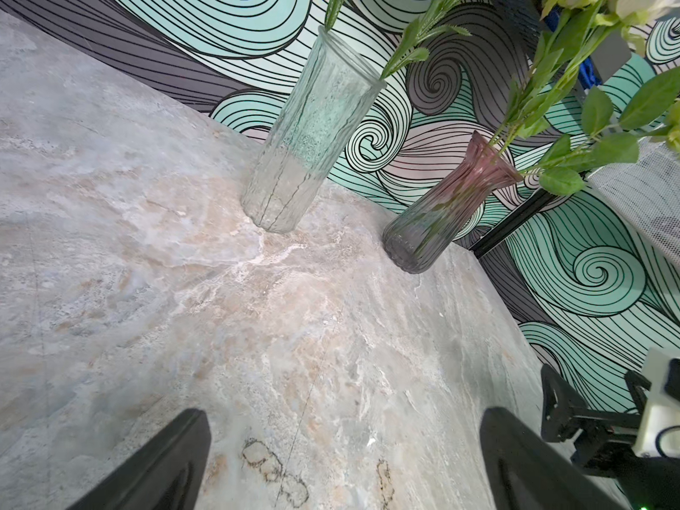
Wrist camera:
Operator: You're looking through the wrist camera. How would you move to aim straight at the white rose at (636, 15)? (in centimetres) A rough figure will do. Spell it out.
Robot: Right: twenty-eight centimetres / up: sixteen centimetres.
Operator: what's the forward distance to the white rose at (636, 15) from the fingertips along the gripper's axis
(in centimetres) A rough figure will do. Spell it out.
Robot: Twenty-eight centimetres.
